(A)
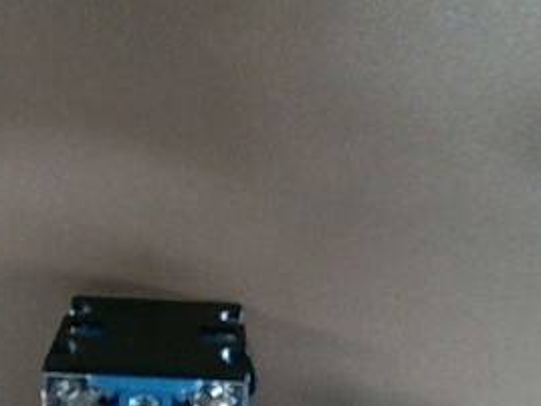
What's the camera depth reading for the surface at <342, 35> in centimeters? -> 13 centimeters
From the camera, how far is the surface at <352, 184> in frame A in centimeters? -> 14 centimeters
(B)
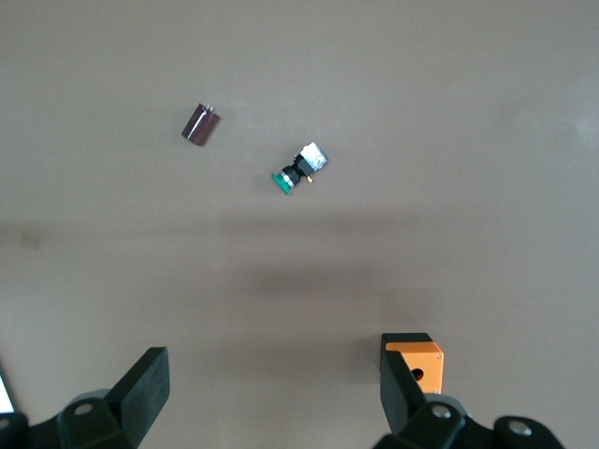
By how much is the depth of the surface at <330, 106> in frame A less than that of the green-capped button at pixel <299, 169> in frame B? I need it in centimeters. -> 38 centimeters
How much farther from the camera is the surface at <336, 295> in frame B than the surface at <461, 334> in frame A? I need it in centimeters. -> 42 centimeters
